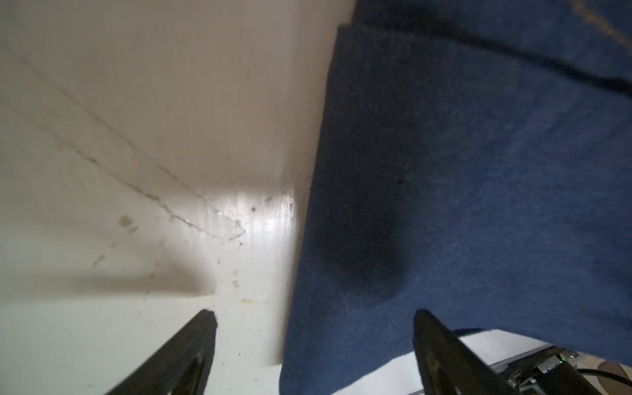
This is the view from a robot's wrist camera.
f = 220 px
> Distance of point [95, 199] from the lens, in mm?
71 mm.
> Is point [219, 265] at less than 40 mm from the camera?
No.
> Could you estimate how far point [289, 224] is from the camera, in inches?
3.8 in.
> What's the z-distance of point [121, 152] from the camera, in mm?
66 mm.
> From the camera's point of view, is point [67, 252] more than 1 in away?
Yes.
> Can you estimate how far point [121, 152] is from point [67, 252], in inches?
1.7 in.
